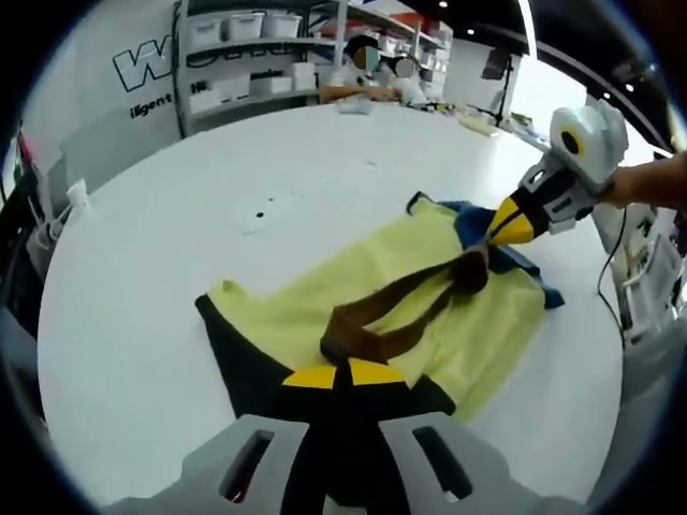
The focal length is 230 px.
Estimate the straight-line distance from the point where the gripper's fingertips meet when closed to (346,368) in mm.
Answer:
24

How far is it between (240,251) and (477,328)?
0.786 feet

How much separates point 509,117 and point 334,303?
12.250 ft

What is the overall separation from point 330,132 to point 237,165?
0.269m

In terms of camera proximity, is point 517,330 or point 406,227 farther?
point 406,227

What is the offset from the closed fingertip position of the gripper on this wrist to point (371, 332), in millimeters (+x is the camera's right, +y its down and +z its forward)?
(17, -4, 11)

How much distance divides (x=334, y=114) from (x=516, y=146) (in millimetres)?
1010

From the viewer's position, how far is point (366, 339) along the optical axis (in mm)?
130

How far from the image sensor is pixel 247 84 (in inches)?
58.18

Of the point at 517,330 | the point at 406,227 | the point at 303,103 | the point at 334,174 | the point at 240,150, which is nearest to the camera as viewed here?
the point at 517,330

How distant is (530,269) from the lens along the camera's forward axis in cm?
21.9

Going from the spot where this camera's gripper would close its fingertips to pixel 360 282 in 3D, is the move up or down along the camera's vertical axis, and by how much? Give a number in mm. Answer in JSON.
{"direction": "up", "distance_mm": 29}

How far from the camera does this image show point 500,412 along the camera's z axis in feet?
0.400

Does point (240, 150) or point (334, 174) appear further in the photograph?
point (240, 150)

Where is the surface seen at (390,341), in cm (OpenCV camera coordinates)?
(2.7, 5.4, 13.9)

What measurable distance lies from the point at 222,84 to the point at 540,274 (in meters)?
2.258

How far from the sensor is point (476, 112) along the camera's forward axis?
4.390 feet

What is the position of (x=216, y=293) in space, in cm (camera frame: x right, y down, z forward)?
(-9.9, 2.7, 15.0)

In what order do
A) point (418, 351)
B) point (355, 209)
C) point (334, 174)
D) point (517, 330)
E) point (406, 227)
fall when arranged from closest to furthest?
1. point (418, 351)
2. point (517, 330)
3. point (406, 227)
4. point (355, 209)
5. point (334, 174)

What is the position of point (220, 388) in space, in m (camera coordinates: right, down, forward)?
(-0.092, 0.095, 0.126)

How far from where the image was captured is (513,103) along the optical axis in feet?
10.179

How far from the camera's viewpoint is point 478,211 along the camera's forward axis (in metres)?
0.215

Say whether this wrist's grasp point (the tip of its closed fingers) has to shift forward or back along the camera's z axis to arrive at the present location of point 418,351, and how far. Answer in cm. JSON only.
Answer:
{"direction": "forward", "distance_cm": 2.1}

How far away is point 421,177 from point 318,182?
0.598ft

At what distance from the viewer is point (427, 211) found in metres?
0.253

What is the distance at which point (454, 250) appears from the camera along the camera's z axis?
0.211 m
